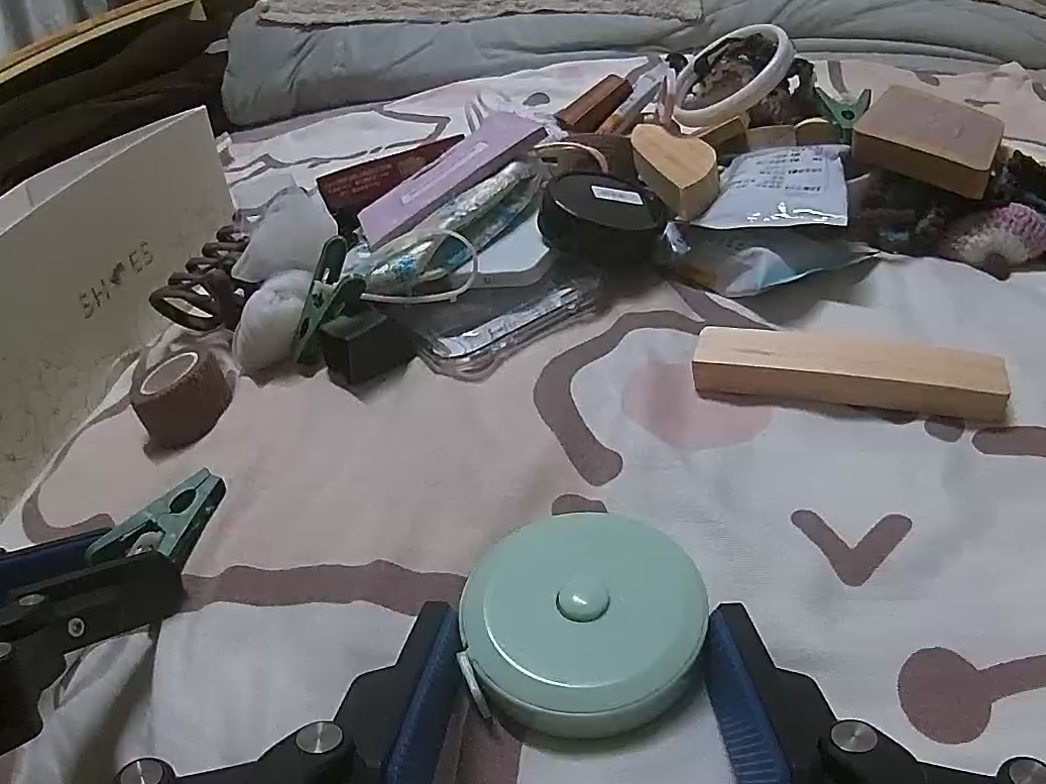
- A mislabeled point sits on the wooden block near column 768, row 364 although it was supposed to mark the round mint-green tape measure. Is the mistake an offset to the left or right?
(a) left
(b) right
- (b)
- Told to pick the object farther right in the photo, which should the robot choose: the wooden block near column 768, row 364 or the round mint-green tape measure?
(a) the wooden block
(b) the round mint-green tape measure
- (a)
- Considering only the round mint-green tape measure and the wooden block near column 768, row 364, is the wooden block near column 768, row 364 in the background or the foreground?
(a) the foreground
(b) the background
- (b)
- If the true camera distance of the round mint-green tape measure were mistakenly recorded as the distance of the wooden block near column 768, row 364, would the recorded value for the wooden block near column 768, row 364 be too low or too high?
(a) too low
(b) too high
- (a)
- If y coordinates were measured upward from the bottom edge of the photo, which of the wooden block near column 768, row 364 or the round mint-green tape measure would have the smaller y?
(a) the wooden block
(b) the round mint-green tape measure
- (b)
